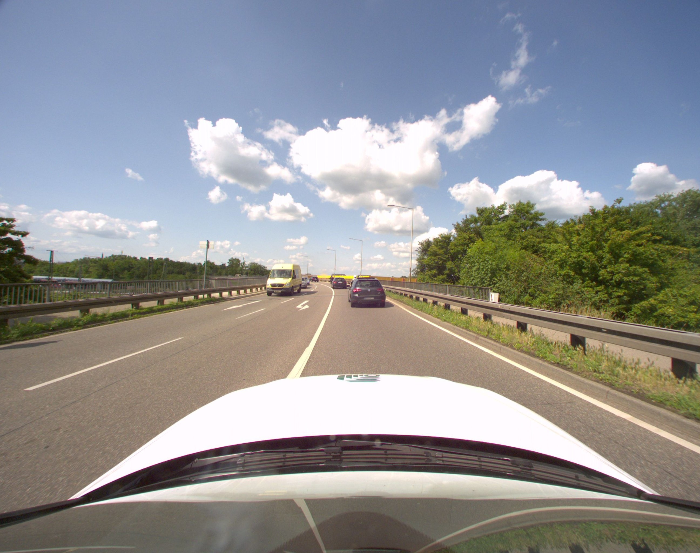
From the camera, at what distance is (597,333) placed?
3.87 m

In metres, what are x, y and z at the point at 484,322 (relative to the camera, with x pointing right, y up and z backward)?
(3.21, -1.16, -6.51)

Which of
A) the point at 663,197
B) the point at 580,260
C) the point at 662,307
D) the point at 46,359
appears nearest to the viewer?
the point at 46,359

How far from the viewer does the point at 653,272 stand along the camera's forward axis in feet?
37.7

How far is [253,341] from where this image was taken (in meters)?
6.19

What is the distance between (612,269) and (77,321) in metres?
19.4

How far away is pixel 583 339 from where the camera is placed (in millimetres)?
4489

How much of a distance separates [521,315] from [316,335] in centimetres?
478

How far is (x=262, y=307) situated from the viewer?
43.8 feet

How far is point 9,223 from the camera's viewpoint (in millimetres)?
12230

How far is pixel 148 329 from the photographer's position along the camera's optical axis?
7.72m

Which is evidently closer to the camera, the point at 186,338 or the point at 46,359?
the point at 46,359

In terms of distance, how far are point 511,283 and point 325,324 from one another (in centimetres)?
867

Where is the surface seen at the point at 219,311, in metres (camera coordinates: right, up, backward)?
(-5.91, -1.58, -11.45)

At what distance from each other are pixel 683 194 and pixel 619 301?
311 feet

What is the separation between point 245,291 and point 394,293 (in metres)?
12.0

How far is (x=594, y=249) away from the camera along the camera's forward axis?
1180 cm

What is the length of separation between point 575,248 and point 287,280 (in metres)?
17.9

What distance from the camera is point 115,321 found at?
349 inches

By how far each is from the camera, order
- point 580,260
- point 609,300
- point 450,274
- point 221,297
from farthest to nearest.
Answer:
point 450,274 > point 221,297 > point 580,260 > point 609,300

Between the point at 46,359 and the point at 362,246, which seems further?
the point at 362,246

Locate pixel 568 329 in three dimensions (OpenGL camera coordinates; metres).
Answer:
(3.54, -0.89, -4.34)

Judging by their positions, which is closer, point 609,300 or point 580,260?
point 609,300
